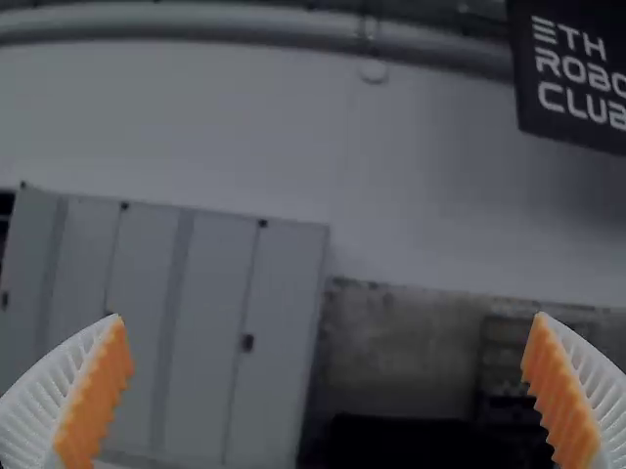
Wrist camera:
[request] What's the distance to point (489, 87) from the camera position?
[reply] The camera sees point (489, 87) at a depth of 263cm.
[request] How distant is point (345, 66) from point (538, 152)?
[reply] Measured point to point, point (538, 152) and point (345, 66) are 110cm apart.
[request] What distance is point (59, 60) from the camera at?
[reply] Judging by eye, point (59, 60) is 260cm from the camera.
[request] Please tell me the depth of point (538, 152) as seen from the camera.
[reply] Point (538, 152) is at a depth of 260cm.
[request] At what distance from the camera does point (467, 51) appear?
[reply] The camera is separated from point (467, 51) by 249cm.
[request] How far do you reckon point (224, 51) is from point (467, 51)?
[reply] The actual distance between point (224, 51) and point (467, 51) is close to 125cm.
